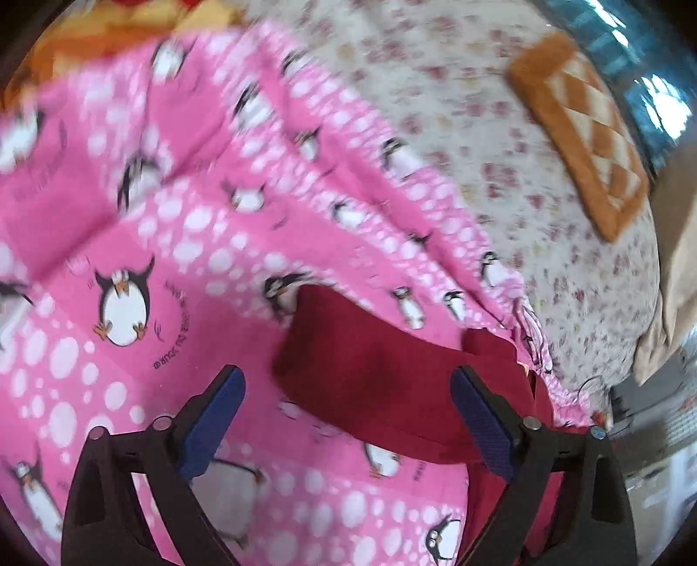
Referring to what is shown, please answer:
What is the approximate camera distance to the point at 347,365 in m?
0.158

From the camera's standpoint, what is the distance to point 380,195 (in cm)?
30.1

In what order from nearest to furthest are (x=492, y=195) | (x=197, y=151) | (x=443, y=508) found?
1. (x=443, y=508)
2. (x=197, y=151)
3. (x=492, y=195)

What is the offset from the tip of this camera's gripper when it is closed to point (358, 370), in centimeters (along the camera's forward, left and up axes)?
(3.0, -0.6, -1.4)

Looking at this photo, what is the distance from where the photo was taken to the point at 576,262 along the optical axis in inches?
15.13

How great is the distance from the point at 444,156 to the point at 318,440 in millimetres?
347

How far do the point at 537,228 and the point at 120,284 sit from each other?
1.674 feet

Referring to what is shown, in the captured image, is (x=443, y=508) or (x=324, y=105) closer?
(x=443, y=508)

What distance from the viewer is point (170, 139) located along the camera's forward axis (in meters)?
0.153

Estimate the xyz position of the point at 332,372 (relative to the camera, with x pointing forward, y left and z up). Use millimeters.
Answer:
(152, 9, -47)

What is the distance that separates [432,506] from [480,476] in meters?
0.063

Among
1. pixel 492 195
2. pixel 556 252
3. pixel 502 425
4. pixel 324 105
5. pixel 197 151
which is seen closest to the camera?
pixel 502 425

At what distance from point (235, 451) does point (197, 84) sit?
10.65 inches

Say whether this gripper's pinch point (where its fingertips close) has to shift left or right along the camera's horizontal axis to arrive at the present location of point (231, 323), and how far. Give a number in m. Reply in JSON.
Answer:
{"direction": "left", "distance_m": 0.065}

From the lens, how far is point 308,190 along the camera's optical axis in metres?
0.250

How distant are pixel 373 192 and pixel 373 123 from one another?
8.5 centimetres

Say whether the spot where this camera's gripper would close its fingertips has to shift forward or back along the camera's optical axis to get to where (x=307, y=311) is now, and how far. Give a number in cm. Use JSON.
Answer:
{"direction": "forward", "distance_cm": 3.4}

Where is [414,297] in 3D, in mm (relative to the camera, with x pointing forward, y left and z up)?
(267, -67, -5)

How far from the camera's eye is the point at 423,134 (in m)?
0.296

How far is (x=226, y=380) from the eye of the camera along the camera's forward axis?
0.090 meters

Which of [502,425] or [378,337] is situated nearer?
[502,425]

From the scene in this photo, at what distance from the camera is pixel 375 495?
13.0 cm

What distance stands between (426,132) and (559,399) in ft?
2.126

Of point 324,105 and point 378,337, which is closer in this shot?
point 378,337

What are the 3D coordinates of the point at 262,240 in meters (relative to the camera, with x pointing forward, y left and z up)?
(0.180, 0.060, 0.036)

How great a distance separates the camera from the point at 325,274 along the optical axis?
0.654 ft

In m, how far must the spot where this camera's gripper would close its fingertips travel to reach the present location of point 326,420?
0.044
